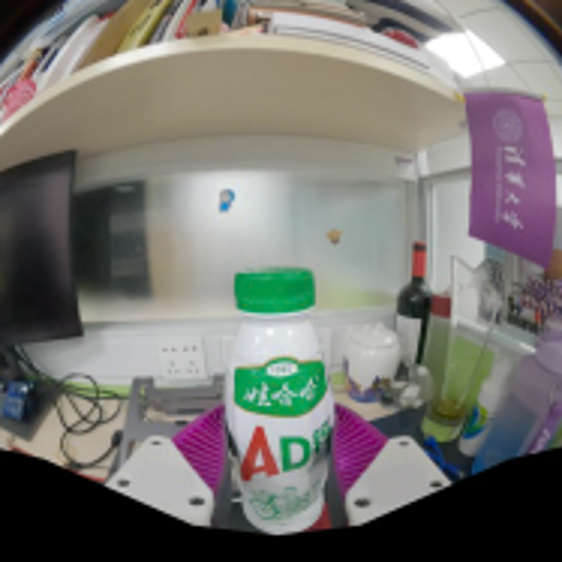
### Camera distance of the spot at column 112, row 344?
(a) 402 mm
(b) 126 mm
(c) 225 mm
a

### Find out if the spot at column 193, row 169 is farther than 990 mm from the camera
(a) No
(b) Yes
a

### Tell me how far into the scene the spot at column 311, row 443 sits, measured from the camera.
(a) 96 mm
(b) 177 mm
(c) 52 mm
a

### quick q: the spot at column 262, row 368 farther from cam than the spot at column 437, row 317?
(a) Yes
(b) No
b

